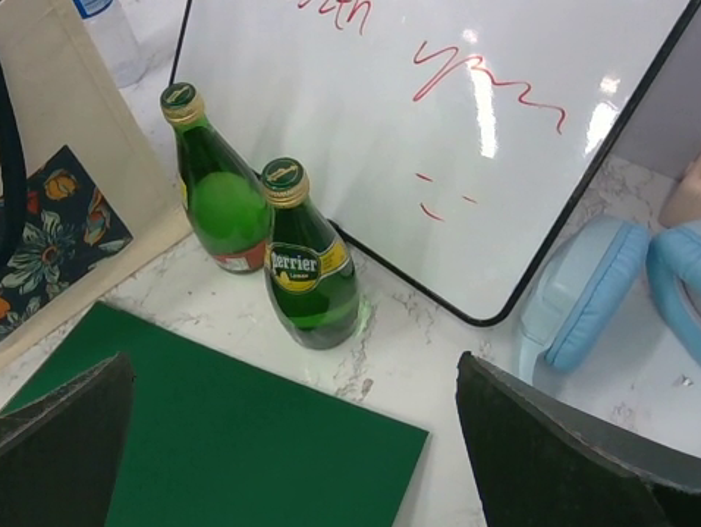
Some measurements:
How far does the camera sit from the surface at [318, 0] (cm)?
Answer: approx. 48.2 centimeters
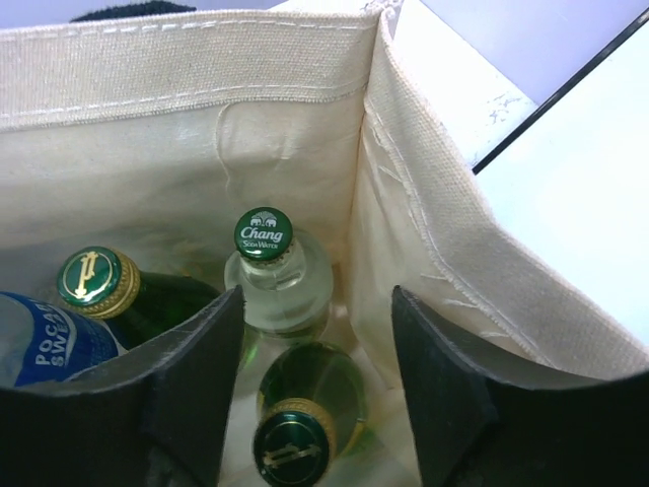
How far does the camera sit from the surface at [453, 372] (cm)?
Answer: approx. 8.6 centimeters
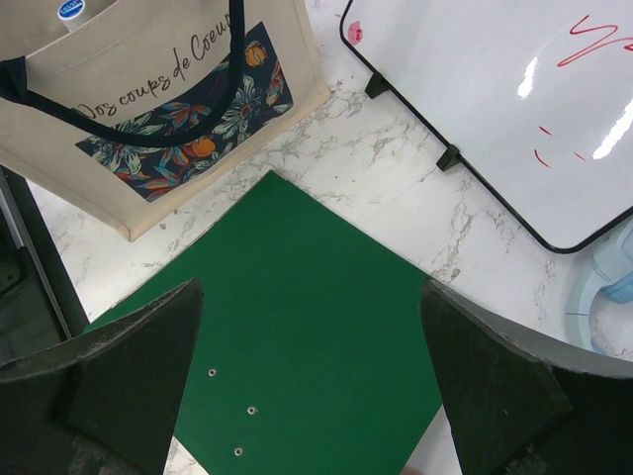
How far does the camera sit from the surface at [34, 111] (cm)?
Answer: approx. 32.0 centimeters
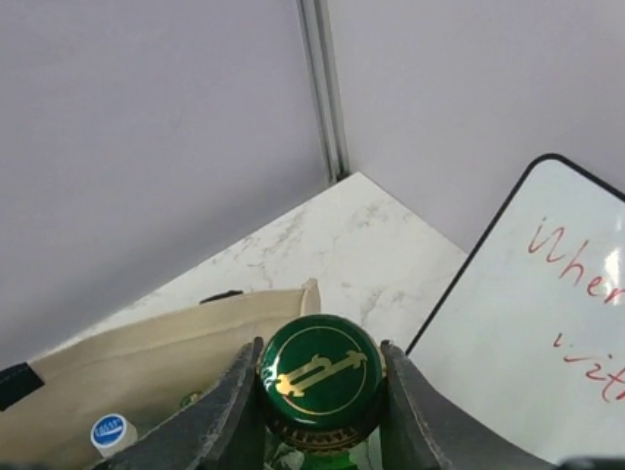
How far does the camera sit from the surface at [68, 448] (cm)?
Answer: approx. 50.9 centimeters
